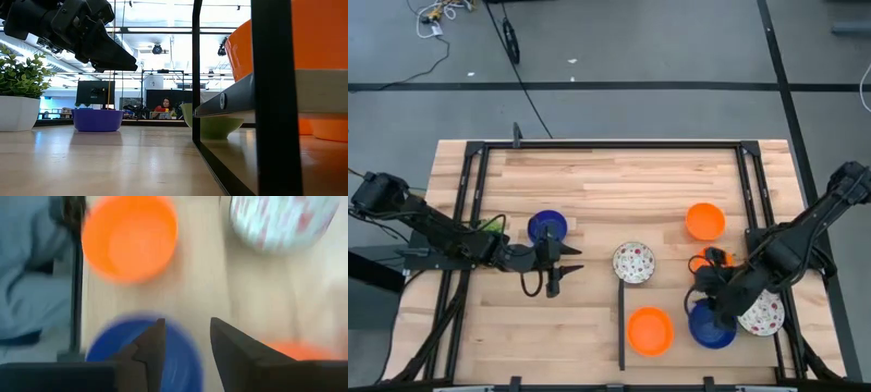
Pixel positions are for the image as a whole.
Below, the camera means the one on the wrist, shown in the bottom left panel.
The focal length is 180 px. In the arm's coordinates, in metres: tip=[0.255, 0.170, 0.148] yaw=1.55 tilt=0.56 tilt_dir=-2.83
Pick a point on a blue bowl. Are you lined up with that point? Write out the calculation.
Blue bowl: pixel (177, 357)
Where the gripper would land: (199, 324)
Gap right in the picture ≈ -0.026 m
Gap up in the picture ≈ -0.039 m
Picture right, in the arm's axes = (cos(yaw), sin(yaw)) = (cos(1.55), sin(1.55)) = (0.021, 1.000)
Picture up, in the arm's axes = (-sin(yaw), cos(yaw)) = (-1.000, 0.021)
Move = gap right * picture right + gap up * picture up = -0.026 * (0.021, 1.000) + (-0.039) * (-1.000, 0.021) = (0.038, -0.027) m
New position = tip + move = (0.255, 0.170) + (0.038, -0.027) = (0.293, 0.143) m
Distance to move = sqrt(0.038^2 + (-0.027)^2) = 0.047 m
Lined up (within 0.02 m)? 0.047 >= 0.02, so no
